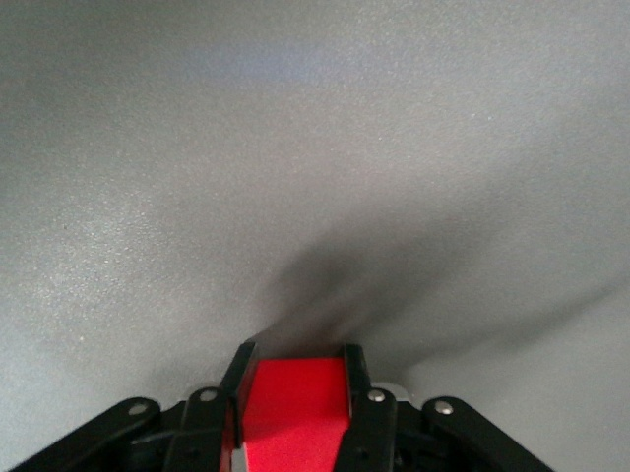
The distance from the camera to point (481,241) is 135 mm.
Seen from the camera, point (309,45) lies at a depth of 122 mm.
The distance from the camera to the red cube seen at (293,407) is 120 mm.
The distance between the camera and point (463,65) comes out to 121 mm.
Point (332,112) lies at roughly 127 mm from the camera.
Between point (309,45) and the red cube seen at (293,407), the distance is 116 mm.
Looking through the camera, point (336,212) is about 135 mm away.
